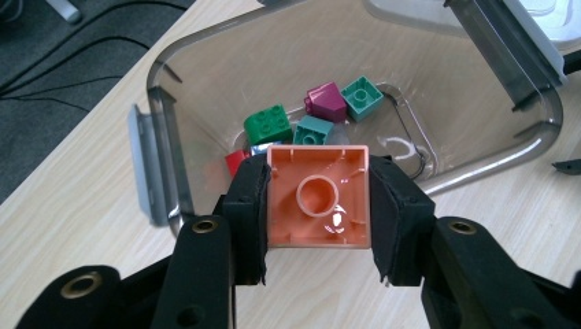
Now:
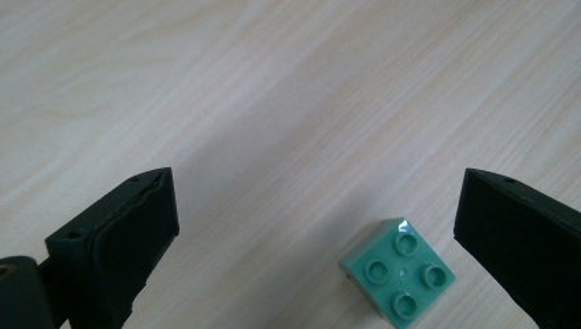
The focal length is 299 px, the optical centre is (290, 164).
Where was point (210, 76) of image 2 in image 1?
out of view
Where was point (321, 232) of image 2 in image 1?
out of view
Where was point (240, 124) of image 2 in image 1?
out of view
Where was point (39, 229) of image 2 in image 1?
out of view
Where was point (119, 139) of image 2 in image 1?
out of view
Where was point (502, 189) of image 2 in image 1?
on the gripper
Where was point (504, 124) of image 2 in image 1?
out of view
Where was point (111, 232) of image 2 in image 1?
on the gripper
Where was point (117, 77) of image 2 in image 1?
out of view
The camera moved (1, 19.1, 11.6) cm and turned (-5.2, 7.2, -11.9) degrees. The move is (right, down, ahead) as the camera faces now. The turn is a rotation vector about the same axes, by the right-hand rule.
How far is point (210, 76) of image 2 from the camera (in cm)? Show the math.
Same point in image 1: out of view, so can't triangulate
Estimated depth: about 15.3 cm
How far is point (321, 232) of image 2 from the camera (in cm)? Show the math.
Same point in image 1: out of view, so can't triangulate
Estimated depth: about 13.7 cm
